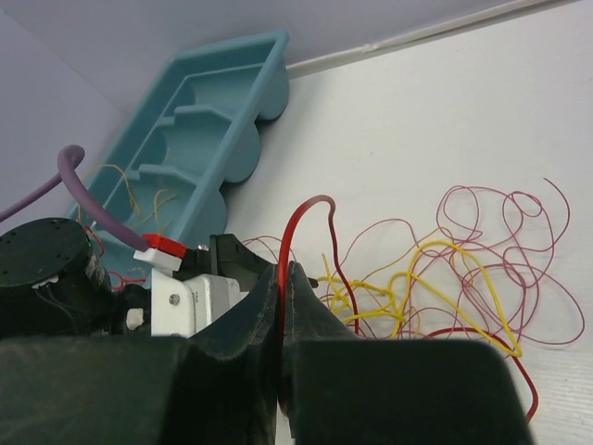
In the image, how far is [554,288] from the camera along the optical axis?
1.017 feet

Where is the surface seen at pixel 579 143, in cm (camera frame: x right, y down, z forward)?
(27.9, -8.1, 35.9)

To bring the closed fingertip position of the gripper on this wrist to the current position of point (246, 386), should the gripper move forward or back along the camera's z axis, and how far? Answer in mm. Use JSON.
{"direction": "back", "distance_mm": 100}

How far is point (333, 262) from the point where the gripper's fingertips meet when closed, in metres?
0.280

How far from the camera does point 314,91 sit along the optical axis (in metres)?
0.597

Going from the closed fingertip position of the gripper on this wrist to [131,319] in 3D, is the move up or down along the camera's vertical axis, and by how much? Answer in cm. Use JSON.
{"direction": "down", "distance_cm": 4.4}

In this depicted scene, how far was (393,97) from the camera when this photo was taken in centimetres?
50.8

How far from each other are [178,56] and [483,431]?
78.6 centimetres

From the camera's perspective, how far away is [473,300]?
13.19 inches

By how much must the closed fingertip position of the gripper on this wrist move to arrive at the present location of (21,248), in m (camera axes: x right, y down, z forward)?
(-0.153, -0.006, 0.058)

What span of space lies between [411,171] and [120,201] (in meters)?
0.496

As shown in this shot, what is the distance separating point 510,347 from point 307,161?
33.7 centimetres

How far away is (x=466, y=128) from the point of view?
42.9cm

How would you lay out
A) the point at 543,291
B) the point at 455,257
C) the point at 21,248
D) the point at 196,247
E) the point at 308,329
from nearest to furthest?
the point at 308,329
the point at 21,248
the point at 543,291
the point at 455,257
the point at 196,247

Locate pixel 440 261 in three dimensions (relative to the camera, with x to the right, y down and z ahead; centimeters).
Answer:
(14.3, 3.7, 36.6)

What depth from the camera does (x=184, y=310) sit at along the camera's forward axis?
0.180 m

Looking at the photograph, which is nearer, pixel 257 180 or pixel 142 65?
pixel 257 180

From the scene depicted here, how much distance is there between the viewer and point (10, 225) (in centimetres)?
68.8

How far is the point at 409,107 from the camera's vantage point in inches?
19.16

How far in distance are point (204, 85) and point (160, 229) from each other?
305 mm

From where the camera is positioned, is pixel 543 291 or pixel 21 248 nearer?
pixel 21 248

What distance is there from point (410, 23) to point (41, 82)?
72.7cm

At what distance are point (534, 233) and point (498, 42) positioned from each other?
27.9cm

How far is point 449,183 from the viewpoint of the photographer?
1.327 ft

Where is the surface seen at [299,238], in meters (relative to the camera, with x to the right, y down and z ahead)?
(0.002, 0.017, 0.464)

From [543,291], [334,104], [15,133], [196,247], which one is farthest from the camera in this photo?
[15,133]

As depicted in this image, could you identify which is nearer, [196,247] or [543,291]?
[543,291]
